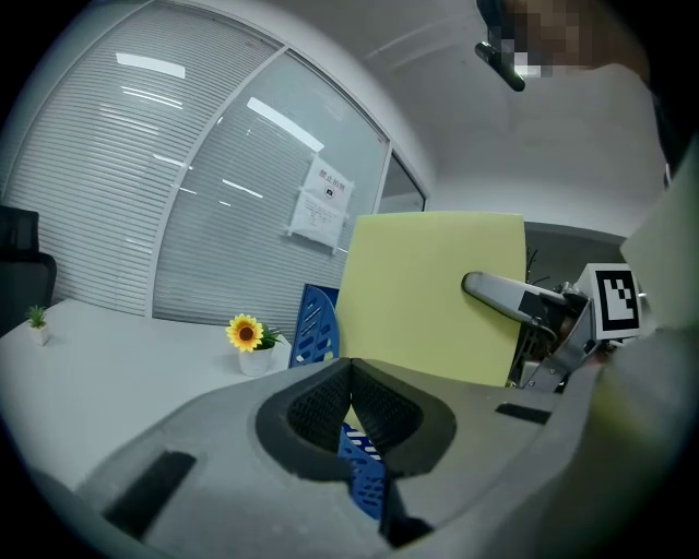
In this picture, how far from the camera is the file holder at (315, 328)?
10 inches
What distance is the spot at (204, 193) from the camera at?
20 inches
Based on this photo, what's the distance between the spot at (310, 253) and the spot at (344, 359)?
34 inches
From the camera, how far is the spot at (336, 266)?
42 inches
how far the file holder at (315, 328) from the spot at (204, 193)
29 inches
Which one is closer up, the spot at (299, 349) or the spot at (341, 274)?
The spot at (299, 349)
